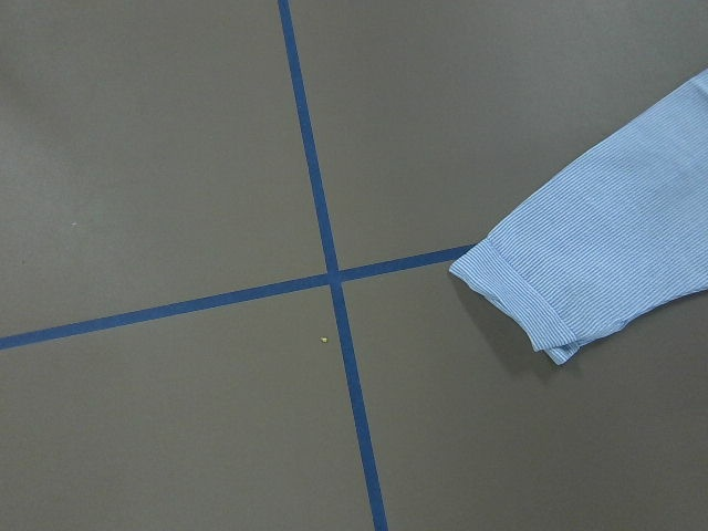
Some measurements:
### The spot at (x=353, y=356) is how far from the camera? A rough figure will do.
Roughly 0.42 m.

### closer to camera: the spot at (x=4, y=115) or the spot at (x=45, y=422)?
The spot at (x=45, y=422).

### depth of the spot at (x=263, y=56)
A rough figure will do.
Roughly 0.49 m.

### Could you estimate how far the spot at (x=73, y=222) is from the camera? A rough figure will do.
Roughly 0.46 m.

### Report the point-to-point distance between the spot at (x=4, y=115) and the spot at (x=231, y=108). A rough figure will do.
Roughly 0.22 m.

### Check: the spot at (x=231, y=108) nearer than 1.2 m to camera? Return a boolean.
True

